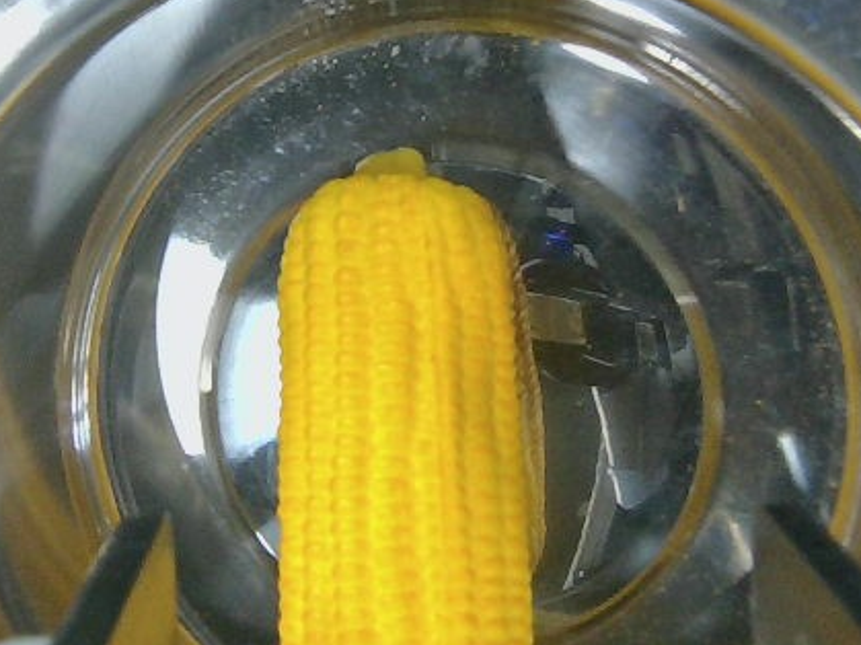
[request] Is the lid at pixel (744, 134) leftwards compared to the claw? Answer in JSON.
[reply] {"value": false}
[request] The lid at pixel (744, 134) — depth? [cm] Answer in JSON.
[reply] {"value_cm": 19.9}
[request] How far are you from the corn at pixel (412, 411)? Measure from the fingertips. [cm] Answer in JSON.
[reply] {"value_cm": 2.5}
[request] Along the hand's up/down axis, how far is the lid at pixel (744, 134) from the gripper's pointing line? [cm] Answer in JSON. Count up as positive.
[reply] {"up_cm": 6.5}
